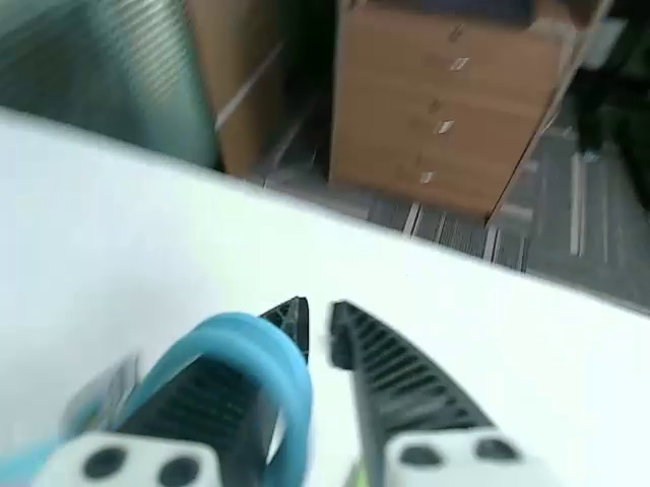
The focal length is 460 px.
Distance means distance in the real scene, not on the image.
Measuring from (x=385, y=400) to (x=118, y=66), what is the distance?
3.631ft

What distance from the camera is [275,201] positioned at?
1.621 feet

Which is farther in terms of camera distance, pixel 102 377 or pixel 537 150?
pixel 537 150

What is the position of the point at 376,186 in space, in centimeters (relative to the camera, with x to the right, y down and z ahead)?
(14.1, -19.8, 156.6)

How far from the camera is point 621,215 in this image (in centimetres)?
161.7

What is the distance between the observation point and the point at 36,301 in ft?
1.28

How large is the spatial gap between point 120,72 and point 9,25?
0.905 ft

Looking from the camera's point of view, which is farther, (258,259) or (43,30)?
(43,30)

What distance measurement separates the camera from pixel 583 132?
191.3 centimetres

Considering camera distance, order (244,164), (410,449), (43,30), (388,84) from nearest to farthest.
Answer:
(410,449) < (43,30) < (388,84) < (244,164)

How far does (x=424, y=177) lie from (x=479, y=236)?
0.902 ft

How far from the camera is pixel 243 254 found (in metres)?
0.44

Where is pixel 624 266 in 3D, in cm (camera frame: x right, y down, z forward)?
(93.0, 7.3, 147.7)

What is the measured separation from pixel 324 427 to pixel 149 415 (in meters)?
0.28

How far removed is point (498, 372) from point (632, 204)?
1.60 m

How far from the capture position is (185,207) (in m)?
0.48

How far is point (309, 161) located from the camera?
5.615 feet

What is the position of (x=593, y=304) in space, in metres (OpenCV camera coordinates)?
(0.242, 0.057, 0.430)

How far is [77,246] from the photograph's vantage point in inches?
17.13

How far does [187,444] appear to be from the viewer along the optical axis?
0.255 feet

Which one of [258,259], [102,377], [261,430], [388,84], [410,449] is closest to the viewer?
[410,449]

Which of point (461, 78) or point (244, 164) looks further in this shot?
point (244, 164)

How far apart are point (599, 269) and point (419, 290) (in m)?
1.28
